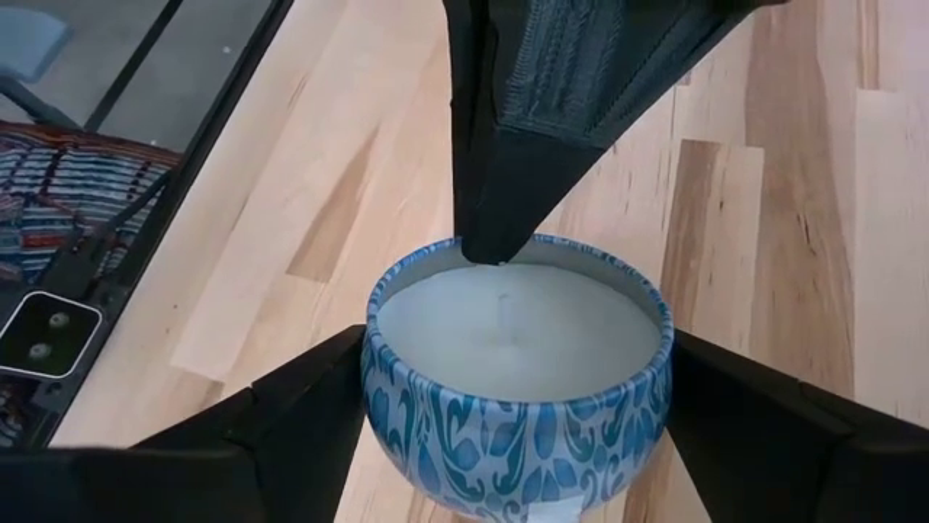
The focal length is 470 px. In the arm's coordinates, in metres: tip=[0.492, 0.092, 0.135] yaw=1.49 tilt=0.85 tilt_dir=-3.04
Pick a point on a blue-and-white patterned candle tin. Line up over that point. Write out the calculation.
Blue-and-white patterned candle tin: pixel (514, 448)
Spot straight below the gripper: (519, 341)
Error right in the image ≈ 0.001 m
Error up in the image ≈ -0.026 m
Image right, in the arm's axes = (cos(yaw), sin(yaw)) = (cos(1.49), sin(1.49)) = (0.081, 0.997)
Image up, in the arm's axes = (-sin(yaw), cos(yaw)) = (-0.997, 0.081)
Move = error right × image right + error up × image up = 0.001 × (0.081, 0.997) + (-0.026) × (-0.997, 0.081) = (0.026, -0.001) m
New position = tip + move = (0.492, 0.092) + (0.026, -0.001) = (0.518, 0.091) m
Length of the move = √(0.026² + (-0.001)²) = 0.026 m
Lined up to begin with (within 0.02 m)? 0.026 ≥ 0.02, so no
